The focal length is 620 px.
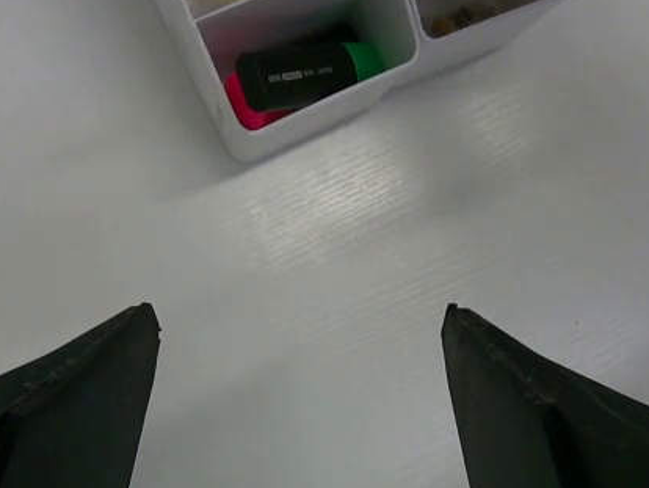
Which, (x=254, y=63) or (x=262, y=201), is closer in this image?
(x=254, y=63)

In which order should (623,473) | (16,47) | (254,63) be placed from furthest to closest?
(16,47) > (254,63) > (623,473)

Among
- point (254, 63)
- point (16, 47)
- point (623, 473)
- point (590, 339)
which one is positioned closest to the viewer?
point (623, 473)

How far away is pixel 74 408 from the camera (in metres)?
0.101

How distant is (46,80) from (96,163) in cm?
5.1

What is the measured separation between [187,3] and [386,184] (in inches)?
6.08

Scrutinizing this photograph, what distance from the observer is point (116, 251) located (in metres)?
0.322

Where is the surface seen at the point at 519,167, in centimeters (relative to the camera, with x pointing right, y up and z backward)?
(11.6, 4.6, -36.5)

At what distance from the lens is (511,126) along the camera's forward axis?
0.366 metres

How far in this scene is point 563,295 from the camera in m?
0.363

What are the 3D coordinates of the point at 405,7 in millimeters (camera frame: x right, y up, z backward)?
(36, 106, -275)

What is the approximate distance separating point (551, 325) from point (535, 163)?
0.316ft

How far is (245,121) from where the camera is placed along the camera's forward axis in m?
0.270

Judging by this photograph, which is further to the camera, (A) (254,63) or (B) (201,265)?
(B) (201,265)

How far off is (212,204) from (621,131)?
0.254m

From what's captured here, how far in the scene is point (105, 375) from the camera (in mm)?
115

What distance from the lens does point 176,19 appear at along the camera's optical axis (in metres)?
0.281

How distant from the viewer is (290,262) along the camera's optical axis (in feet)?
1.106

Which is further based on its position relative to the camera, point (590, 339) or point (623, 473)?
point (590, 339)

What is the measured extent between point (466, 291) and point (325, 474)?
0.129 m

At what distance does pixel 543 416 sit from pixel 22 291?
0.964 feet

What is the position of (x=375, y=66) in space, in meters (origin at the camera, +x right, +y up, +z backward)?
(0.025, 0.088, -0.306)

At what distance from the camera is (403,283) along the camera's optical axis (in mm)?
347
